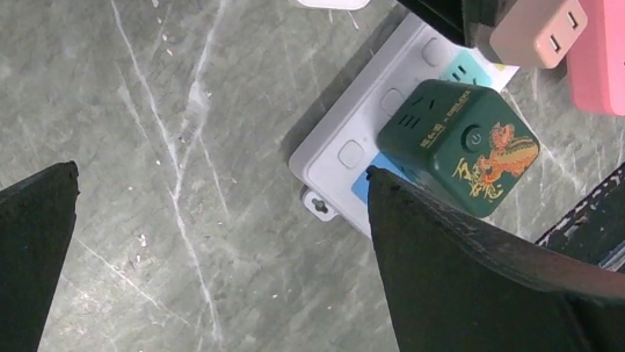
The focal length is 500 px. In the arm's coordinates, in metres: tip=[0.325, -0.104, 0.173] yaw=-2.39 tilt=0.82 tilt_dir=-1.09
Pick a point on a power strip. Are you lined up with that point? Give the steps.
Power strip: pixel (418, 57)
Where the gripper would land, going straight down: (159, 117)
Error right in the image ≈ 0.157 m
Error up in the image ≈ 0.037 m
Image right, in the arm's axes = (cos(yaw), sin(yaw)) = (cos(-2.39), sin(-2.39)) = (-0.731, -0.683)
Image up, in the arm's axes = (-sin(yaw), cos(yaw)) = (0.683, -0.731)
Move = error right × image right + error up × image up = 0.157 × (-0.731, -0.683) + 0.037 × (0.683, -0.731) = (-0.089, -0.134) m
New position = tip + move = (0.325, -0.104) + (-0.089, -0.134) = (0.236, -0.238) m
Length of the move = √((-0.089)² + (-0.134)²) = 0.161 m
Lined up (within 0.02 m)? 0.161 ≥ 0.02, so no
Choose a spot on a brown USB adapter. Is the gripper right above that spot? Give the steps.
Brown USB adapter: pixel (533, 36)
Where the gripper would land, going straight down: (159, 117)
Error right in the image ≈ 0.202 m
Error up in the image ≈ 0.049 m
Image right, in the arm's axes = (cos(yaw), sin(yaw)) = (cos(-2.39), sin(-2.39)) = (-0.731, -0.683)
Image up, in the arm's axes = (-sin(yaw), cos(yaw)) = (0.683, -0.731)
Move = error right × image right + error up × image up = 0.202 × (-0.731, -0.683) + 0.049 × (0.683, -0.731) = (-0.114, -0.174) m
New position = tip + move = (0.325, -0.104) + (-0.114, -0.174) = (0.211, -0.278) m
Length of the move = √((-0.114)² + (-0.174)²) = 0.208 m
Lined up (within 0.02 m)? 0.208 ≥ 0.02, so no
